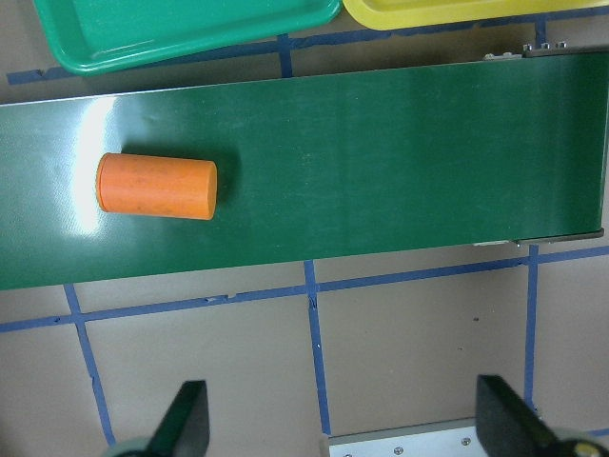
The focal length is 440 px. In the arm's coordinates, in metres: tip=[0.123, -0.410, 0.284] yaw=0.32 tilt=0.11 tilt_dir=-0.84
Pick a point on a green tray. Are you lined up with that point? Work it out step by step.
Green tray: pixel (96, 37)
Going straight down, the gripper lands at: (309, 242)
Gap right in the picture ≈ -0.179 m
Gap up in the picture ≈ 0.177 m
Picture right, in the arm's axes = (cos(yaw), sin(yaw)) = (cos(0.32), sin(0.32)) = (0.949, 0.315)
Picture up, in the arm's axes = (-sin(yaw), cos(yaw)) = (-0.315, 0.949)
Move = gap right × picture right + gap up × picture up = -0.179 × (0.949, 0.315) + 0.177 × (-0.315, 0.949) = (-0.226, 0.112) m
Target = tip + move = (0.123, -0.410) + (-0.226, 0.112) = (-0.103, -0.298) m
Distance to move = √((-0.226)² + 0.112²) = 0.252 m
Lined up (within 0.02 m)? 0.252 ≥ 0.02, so no
